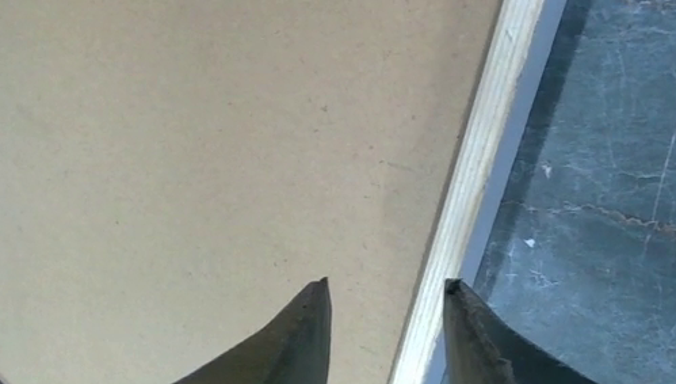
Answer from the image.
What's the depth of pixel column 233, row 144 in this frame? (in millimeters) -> 247 mm.
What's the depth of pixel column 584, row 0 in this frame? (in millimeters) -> 161 mm.
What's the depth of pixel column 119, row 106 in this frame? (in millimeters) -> 282 mm.
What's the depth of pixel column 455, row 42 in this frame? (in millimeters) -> 185 mm.
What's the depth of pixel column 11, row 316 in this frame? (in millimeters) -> 379 mm.
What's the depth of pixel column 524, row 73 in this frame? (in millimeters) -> 174 mm.
